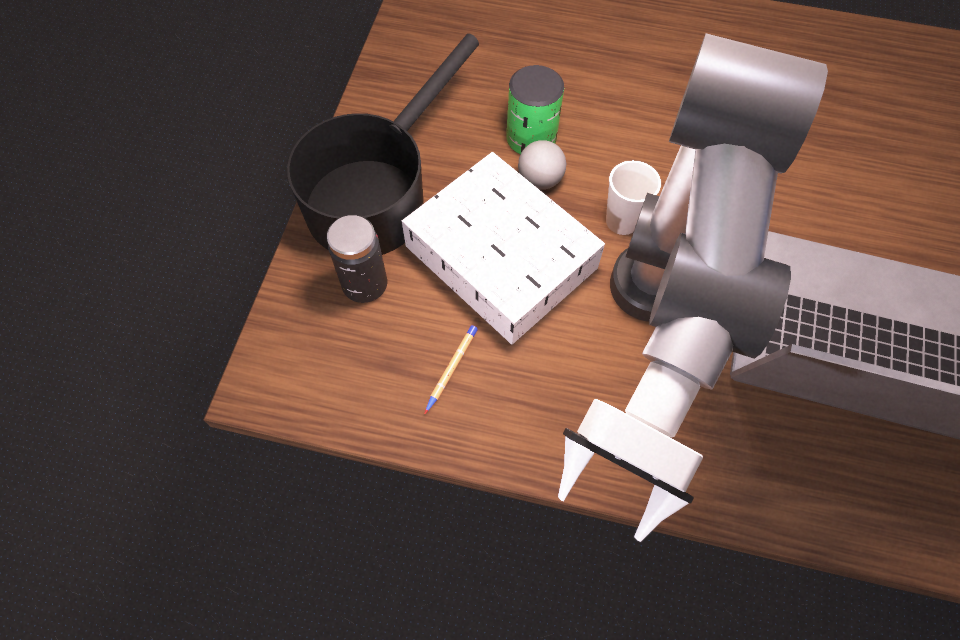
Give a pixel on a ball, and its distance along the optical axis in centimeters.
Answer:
(542, 164), 95.1 centimeters

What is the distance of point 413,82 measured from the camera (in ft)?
3.60

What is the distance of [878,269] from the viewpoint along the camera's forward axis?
3.070ft

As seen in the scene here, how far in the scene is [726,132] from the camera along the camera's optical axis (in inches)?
19.69

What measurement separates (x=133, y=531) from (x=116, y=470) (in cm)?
16.4

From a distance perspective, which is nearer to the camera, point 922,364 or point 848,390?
point 848,390

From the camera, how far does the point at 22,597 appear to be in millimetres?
1616

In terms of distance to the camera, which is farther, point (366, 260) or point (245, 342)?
point (245, 342)

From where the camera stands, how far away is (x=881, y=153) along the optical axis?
40.88 inches

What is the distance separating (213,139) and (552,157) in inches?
63.25

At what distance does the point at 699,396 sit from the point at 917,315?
0.31m

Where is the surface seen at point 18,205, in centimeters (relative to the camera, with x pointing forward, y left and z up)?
(210.1, 136.6, 33.9)

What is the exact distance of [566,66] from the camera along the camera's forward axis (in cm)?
111.3

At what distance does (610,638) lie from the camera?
5.196 ft

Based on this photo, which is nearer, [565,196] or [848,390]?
[848,390]

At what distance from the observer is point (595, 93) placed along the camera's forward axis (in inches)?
42.84

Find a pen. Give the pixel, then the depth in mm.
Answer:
(451, 367), 872 mm

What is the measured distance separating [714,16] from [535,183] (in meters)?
0.48

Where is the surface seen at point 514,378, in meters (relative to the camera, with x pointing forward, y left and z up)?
(0.877, -0.043, -0.072)
